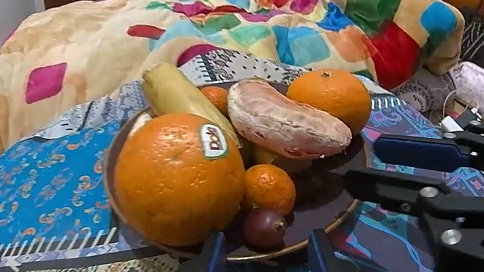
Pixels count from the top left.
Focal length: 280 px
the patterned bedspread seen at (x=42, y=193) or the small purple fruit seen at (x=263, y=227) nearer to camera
The small purple fruit sits closer.
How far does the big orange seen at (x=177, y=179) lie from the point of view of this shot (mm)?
Estimated at 111 mm.
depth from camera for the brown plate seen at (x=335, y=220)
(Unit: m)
It's about 0.150 m away.
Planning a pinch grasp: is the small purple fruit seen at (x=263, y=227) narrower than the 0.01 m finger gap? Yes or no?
No
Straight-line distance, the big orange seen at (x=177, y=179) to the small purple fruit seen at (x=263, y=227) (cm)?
Roughly 4.8 cm in a straight line.
